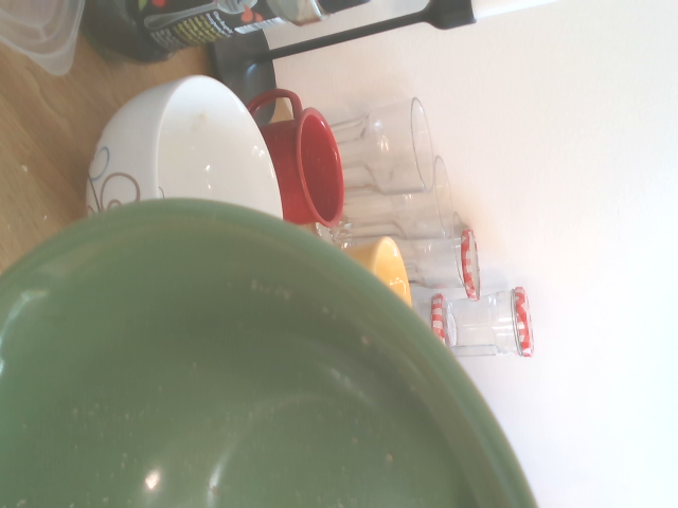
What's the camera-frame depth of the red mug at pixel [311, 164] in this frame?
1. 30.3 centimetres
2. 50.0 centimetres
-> 2
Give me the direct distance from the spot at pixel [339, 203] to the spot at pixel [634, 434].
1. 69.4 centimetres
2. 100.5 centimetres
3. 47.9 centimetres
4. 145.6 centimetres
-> 3
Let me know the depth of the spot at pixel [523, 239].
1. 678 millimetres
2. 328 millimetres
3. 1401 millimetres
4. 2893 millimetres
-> 1
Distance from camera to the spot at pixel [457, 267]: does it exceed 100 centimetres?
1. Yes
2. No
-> 2
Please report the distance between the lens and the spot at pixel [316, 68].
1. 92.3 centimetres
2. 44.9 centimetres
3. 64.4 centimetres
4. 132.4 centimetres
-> 3
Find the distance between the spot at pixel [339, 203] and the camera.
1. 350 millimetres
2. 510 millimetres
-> 2
